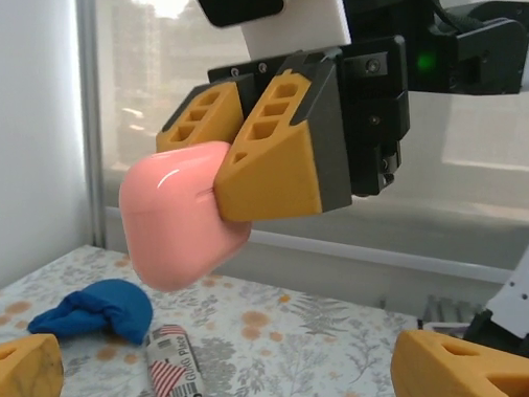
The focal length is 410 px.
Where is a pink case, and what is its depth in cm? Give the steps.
Location: (177, 236)
Edge pixels: (166, 152), (200, 277)
Span in pixels = √((200 - 166)² + (277 - 152)²) = 130 px
Physical span ≈ 4.2 cm
Distance from the camera = focal length × physical span / span in pixels = 410 × 4.2 / 130 = 13.2 cm
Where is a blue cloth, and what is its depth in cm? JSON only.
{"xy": [116, 304], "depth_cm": 62.3}
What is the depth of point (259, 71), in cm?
19.5
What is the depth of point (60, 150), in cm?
88.5
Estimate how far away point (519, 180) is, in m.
0.706
